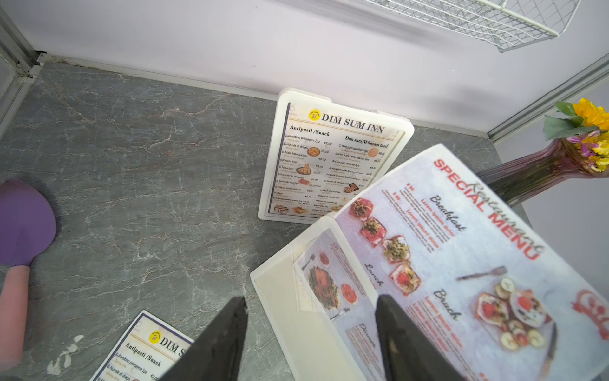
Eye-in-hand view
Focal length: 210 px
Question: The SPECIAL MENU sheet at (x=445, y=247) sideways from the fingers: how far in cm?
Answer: 9.9 right

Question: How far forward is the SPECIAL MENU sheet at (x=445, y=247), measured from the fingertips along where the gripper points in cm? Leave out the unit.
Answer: 5.7

